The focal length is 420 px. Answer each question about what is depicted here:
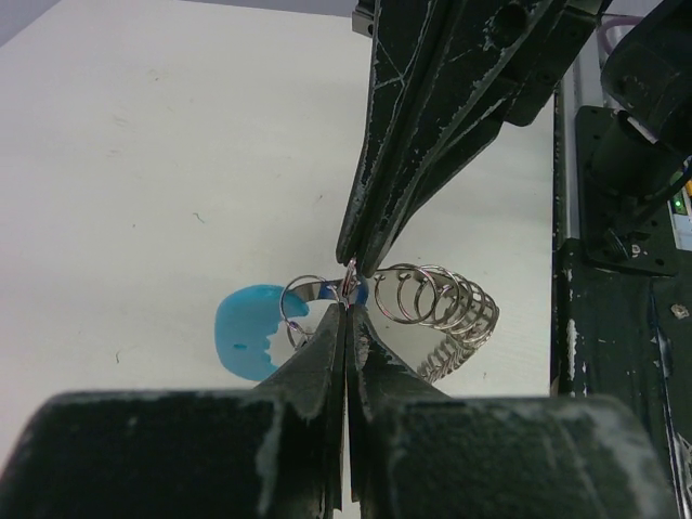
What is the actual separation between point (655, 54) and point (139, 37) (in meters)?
0.582

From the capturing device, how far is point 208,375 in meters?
0.301

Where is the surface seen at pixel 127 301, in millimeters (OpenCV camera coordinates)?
(-174, 34, 338)

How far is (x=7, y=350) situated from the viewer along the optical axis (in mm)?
319

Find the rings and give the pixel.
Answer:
(438, 308)

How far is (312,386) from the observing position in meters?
0.080

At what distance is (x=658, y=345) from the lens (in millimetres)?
294

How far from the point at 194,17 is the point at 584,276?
1.926ft

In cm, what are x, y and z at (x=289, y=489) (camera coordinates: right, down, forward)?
(-0.6, 2.3, 4.2)

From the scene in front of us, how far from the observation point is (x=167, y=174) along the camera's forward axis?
1.360ft

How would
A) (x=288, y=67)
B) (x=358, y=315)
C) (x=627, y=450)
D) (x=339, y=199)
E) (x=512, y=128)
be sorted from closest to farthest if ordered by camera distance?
(x=627, y=450), (x=358, y=315), (x=339, y=199), (x=512, y=128), (x=288, y=67)

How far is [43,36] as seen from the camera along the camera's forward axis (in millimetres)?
568

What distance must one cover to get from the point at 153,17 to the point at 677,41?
2.008 ft

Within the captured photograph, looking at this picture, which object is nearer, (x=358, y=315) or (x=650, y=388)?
(x=358, y=315)

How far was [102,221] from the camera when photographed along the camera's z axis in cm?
38.5

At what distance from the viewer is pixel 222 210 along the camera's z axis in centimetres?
38.6

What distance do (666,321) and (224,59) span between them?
53.3 centimetres

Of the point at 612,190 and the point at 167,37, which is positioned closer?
the point at 612,190
